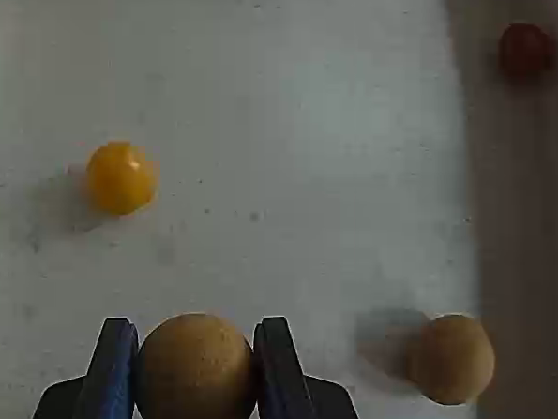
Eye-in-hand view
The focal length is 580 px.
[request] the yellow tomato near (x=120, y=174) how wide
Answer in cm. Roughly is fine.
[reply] Around 2 cm
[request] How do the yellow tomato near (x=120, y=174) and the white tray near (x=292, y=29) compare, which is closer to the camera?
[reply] The yellow tomato
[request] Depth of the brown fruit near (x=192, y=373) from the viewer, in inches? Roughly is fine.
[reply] Around 4 in
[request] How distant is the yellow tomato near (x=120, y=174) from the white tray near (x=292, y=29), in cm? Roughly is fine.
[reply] Around 8 cm
